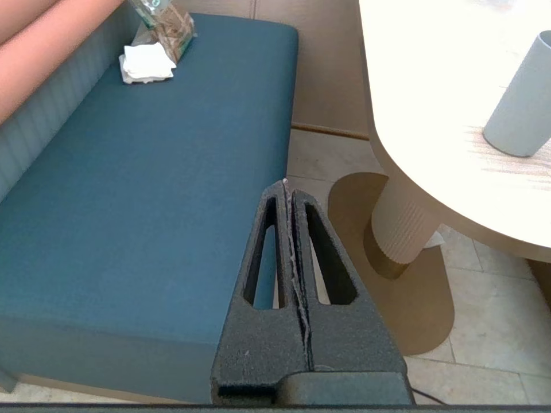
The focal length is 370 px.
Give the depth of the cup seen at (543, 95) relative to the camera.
38.8 centimeters.

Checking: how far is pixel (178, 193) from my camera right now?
74.6 centimeters.

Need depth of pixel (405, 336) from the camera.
109.0 centimeters.

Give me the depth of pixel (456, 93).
53.0 centimeters.

